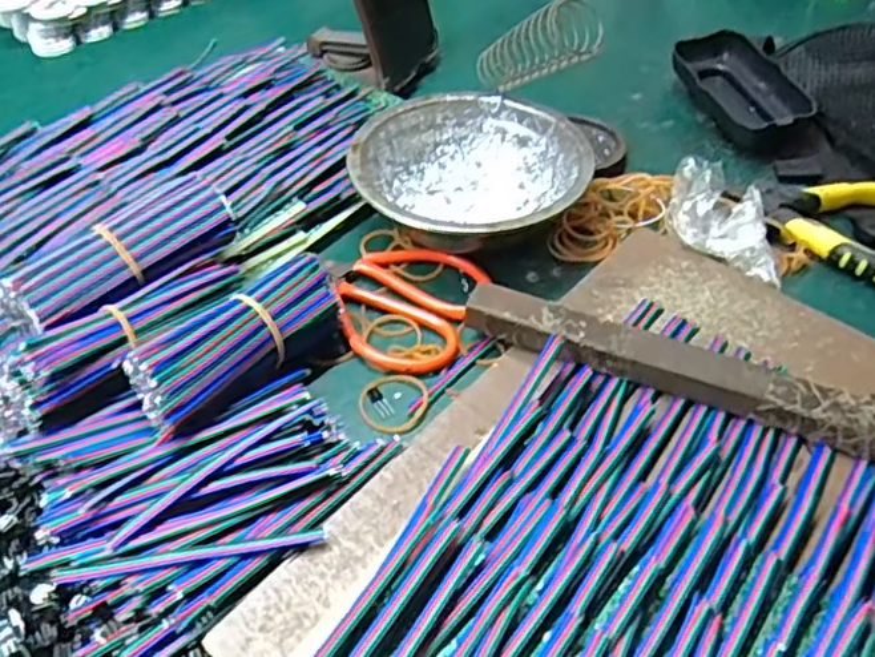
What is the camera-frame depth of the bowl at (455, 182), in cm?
42.0
